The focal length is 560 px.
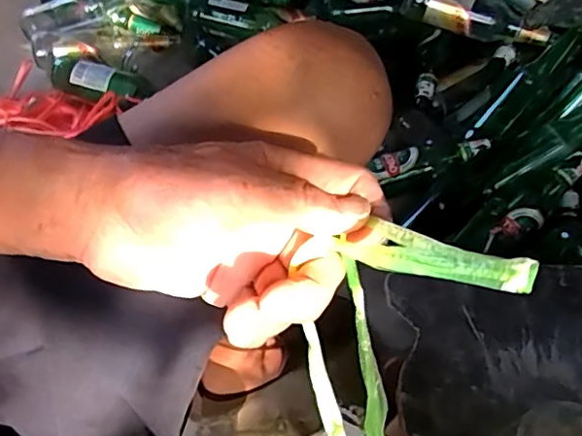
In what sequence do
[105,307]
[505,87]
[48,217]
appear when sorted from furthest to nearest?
[505,87]
[105,307]
[48,217]

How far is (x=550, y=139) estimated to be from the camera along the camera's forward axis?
2.946 feet

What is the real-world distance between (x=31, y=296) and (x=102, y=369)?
64 millimetres

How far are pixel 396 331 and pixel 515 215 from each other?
0.350 metres

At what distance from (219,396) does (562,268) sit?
43.1 cm

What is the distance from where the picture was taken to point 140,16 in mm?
1100

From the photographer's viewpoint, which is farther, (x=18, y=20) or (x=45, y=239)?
(x=18, y=20)

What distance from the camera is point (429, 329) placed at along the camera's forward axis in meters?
0.593

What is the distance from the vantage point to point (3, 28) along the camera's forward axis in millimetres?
1131

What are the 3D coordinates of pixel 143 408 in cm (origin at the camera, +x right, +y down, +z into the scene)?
(-9.9, 12.8, 37.4)

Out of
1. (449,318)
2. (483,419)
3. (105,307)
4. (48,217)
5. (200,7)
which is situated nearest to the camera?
(48,217)

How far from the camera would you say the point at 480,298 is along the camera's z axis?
2.024 ft

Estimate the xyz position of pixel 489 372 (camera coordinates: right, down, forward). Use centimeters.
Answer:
(19.9, 15.5, 57.1)

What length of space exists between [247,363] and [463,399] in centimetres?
23.8

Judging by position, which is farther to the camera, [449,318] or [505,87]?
[505,87]

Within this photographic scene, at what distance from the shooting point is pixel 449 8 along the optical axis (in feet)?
3.176

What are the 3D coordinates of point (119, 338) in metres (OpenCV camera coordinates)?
(-0.106, 0.074, 0.343)

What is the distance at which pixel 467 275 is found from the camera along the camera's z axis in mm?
195

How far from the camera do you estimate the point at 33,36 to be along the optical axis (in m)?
1.038

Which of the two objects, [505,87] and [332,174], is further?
[505,87]

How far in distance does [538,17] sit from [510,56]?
116mm

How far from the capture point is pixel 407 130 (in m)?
1.047

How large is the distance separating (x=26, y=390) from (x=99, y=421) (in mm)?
51
